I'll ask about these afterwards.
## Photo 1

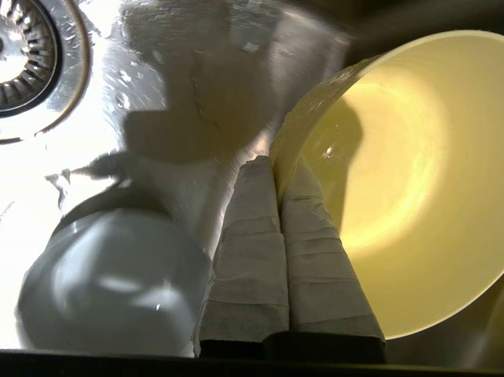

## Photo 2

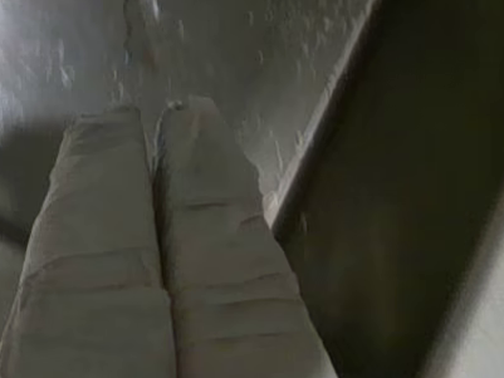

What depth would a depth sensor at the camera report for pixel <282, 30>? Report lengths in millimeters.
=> Roughly 635 mm.
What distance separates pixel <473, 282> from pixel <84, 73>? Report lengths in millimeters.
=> It's about 293 mm.
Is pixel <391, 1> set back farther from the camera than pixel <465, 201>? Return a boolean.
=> true
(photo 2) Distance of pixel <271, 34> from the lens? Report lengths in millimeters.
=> Estimated at 632 mm.
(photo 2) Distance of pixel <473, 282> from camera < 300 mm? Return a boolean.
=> false
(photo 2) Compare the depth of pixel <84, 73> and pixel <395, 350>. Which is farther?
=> The farther one is pixel <84, 73>.
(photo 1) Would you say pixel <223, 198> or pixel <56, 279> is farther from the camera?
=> Pixel <223, 198> is the more distant one.
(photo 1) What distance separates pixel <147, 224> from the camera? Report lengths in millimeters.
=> The camera is 268 mm from pixel <147, 224>.
